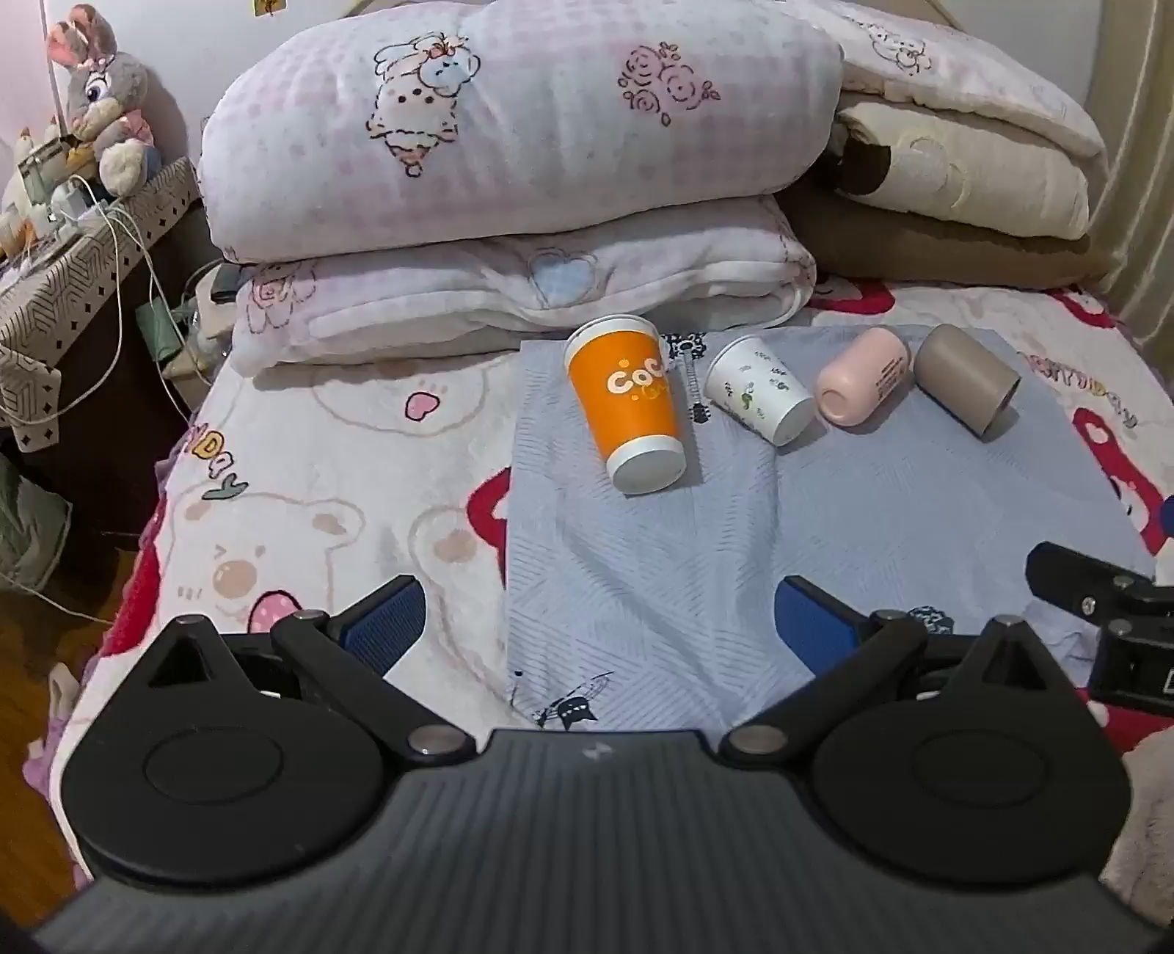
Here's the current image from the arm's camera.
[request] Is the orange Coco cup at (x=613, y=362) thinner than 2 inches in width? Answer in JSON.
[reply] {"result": false}
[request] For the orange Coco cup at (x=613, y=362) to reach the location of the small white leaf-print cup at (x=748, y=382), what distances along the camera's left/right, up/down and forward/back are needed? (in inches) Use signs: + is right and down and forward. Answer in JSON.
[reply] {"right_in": 4.4, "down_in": 0.6, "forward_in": 0.1}
